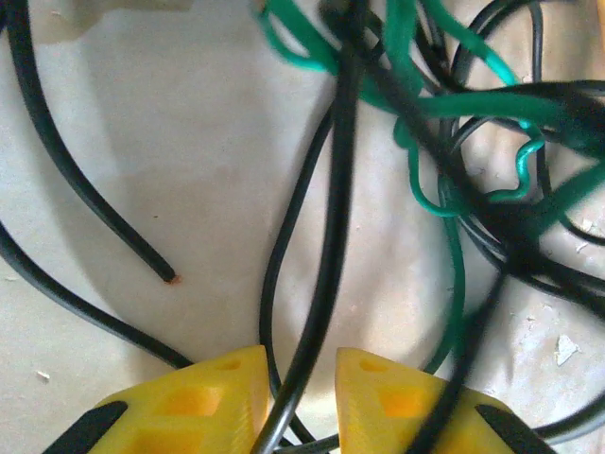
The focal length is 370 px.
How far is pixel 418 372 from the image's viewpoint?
0.249ft

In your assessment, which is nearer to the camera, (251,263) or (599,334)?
(251,263)

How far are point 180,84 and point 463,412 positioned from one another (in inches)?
3.47

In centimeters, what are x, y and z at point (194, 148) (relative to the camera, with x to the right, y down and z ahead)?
(-2.4, -1.9, 8.8)

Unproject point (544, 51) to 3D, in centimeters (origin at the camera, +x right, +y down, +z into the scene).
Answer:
(10.3, -7.4, 15.3)

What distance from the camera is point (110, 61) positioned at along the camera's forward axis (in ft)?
0.261

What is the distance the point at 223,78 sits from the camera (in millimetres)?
91

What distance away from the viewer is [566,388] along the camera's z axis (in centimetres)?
16.3

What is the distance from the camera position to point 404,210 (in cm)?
11.8

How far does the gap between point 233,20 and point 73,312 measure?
77mm

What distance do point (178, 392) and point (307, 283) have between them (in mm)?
44

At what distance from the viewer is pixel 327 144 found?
10.5cm

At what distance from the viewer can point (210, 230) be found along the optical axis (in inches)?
3.54

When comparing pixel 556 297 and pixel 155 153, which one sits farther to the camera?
pixel 556 297

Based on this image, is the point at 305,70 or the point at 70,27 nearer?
the point at 70,27

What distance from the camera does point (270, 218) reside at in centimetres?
9.7

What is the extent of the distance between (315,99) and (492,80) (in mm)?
79

